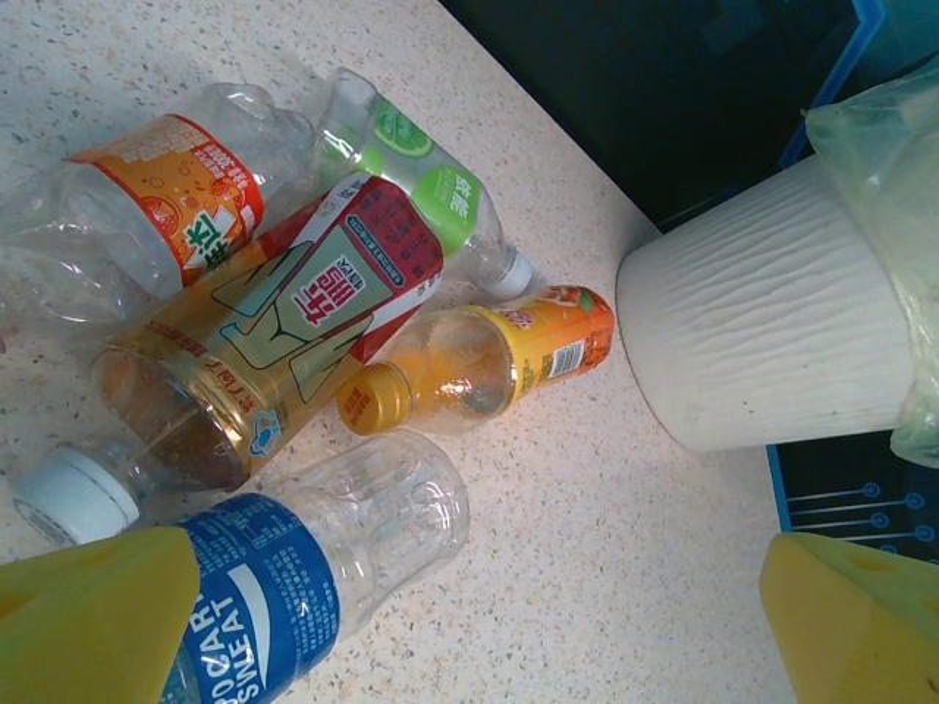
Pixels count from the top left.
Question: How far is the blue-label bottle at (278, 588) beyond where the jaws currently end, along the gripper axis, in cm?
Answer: The gripper's remaining advance to be level with the blue-label bottle at (278, 588) is 4.9 cm.

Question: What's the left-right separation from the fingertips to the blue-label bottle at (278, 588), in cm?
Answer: The lateral offset of the blue-label bottle at (278, 588) from the gripper fingertips is 5.8 cm left.

